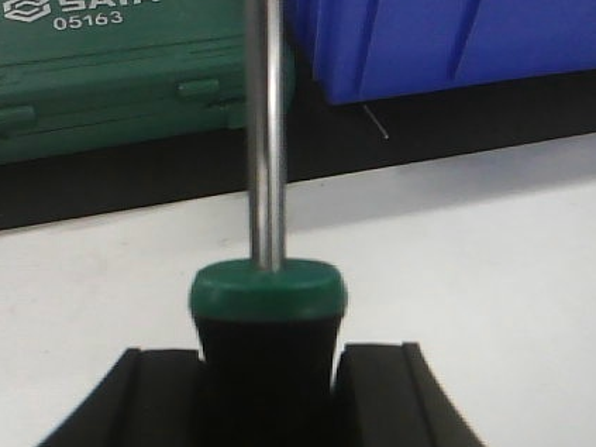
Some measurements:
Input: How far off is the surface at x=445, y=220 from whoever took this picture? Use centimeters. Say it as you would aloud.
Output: sixty-five centimetres
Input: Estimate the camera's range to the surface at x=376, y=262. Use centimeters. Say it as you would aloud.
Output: sixty-one centimetres
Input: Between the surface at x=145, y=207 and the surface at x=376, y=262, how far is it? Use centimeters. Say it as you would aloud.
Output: twenty-one centimetres
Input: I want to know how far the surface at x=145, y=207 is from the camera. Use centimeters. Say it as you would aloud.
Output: sixty-three centimetres
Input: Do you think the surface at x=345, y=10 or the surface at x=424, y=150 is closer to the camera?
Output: the surface at x=345, y=10
